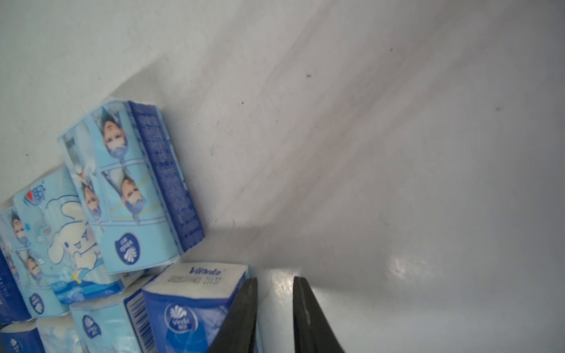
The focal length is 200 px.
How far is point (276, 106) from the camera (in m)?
0.091
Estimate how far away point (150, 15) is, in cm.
10.3
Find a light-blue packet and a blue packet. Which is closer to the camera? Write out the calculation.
Light-blue packet: at (118, 152), depth ≈ 8.8 cm
Blue packet: at (44, 305), depth ≈ 13.1 cm
Compare the depths: 8.8 < 13.1
Answer: light-blue packet
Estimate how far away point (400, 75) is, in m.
0.075
